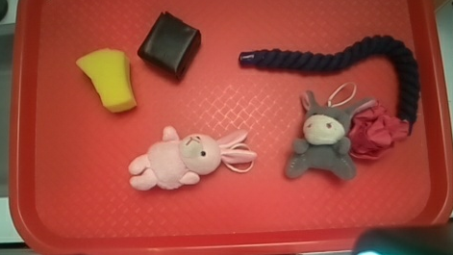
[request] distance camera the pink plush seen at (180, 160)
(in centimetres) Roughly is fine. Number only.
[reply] 26
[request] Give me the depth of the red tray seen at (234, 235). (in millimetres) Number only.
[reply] 286
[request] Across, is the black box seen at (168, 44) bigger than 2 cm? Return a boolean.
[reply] true
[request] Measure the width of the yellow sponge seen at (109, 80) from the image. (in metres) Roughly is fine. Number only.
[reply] 0.04
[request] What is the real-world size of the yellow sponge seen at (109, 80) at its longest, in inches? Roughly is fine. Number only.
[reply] 2
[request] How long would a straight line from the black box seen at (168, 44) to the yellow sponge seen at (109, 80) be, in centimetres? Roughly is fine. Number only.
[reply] 6
